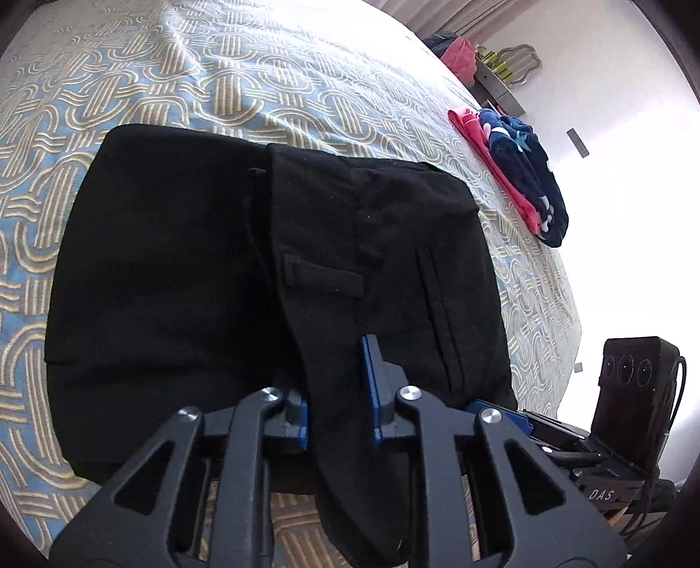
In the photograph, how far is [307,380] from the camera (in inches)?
3.85

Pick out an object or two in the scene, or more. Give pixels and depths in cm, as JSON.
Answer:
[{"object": "black pants", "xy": [183, 270], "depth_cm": 11.3}]

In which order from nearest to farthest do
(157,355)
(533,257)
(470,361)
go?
(157,355)
(470,361)
(533,257)

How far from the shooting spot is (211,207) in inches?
4.88

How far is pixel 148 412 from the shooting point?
83mm

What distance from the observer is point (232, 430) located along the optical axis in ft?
0.206

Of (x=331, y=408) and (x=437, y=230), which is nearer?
(x=331, y=408)

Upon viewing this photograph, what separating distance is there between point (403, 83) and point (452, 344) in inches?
18.12

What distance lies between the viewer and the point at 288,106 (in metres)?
0.210

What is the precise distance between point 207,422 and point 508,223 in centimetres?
45.3

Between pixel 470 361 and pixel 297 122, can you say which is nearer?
pixel 470 361

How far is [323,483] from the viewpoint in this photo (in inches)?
3.64

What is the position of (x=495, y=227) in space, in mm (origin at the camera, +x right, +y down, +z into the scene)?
(227, -72, 340)

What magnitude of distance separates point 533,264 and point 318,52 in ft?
1.649

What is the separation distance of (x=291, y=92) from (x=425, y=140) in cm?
19.5

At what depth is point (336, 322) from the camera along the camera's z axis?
122 mm

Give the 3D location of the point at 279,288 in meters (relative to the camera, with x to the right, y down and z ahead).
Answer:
(-0.025, 0.005, 0.111)

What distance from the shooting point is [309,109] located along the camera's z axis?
222 millimetres
